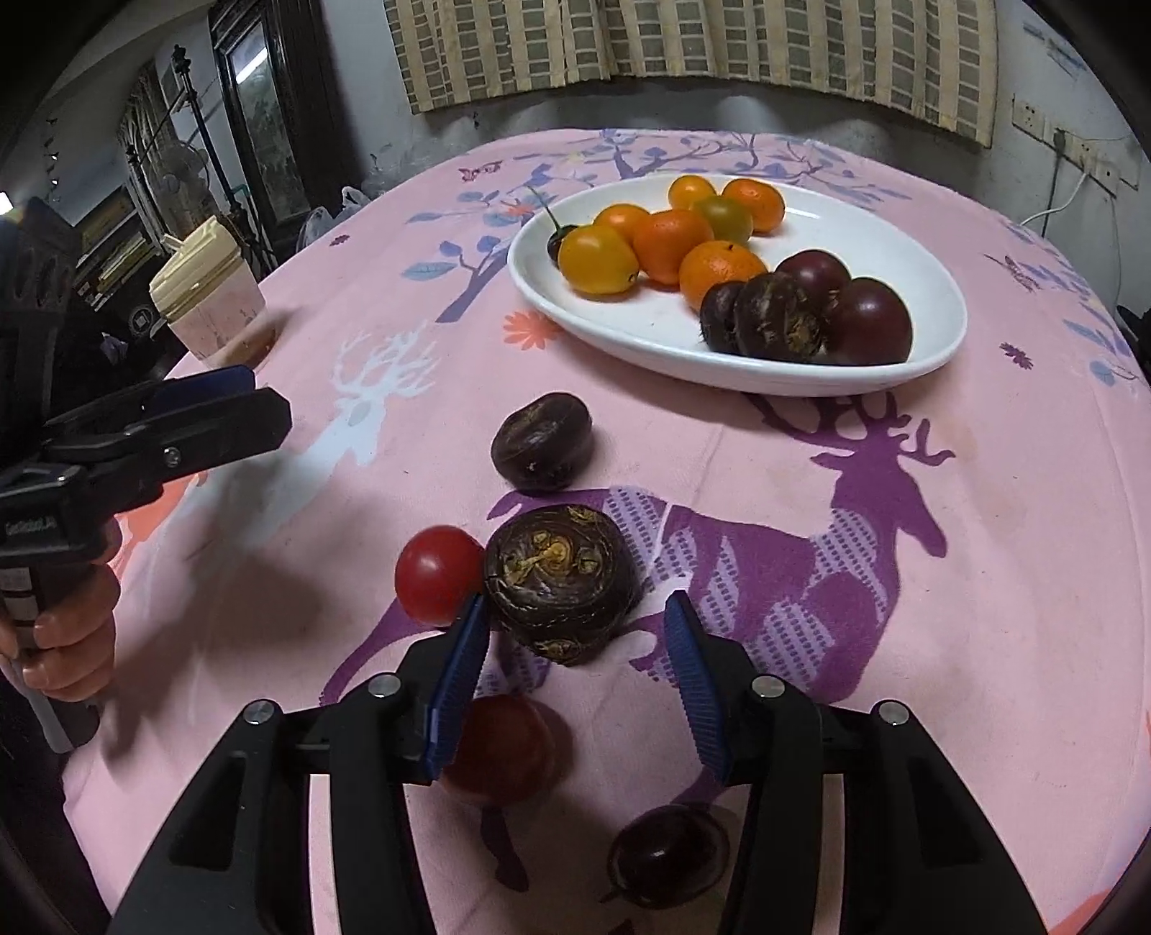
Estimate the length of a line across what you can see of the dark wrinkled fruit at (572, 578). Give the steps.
Real span ≈ 4.0 cm
Opposite edges: (494, 609), (631, 556)
Span in the image = √((631 − 494)² + (609 − 556)²) = 147 px
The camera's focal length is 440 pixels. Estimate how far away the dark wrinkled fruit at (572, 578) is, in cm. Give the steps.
Distance from the camera = focal length × real span ÷ span in the image = 440 × 4.0 ÷ 147 = 12.0 cm
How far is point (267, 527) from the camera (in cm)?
17.0
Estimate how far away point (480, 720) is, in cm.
9.5
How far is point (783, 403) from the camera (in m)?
0.165
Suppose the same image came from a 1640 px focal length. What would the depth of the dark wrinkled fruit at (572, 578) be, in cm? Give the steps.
Distance from the camera = focal length × real span ÷ span in the image = 1640 × 4.0 ÷ 147 = 44.6 cm
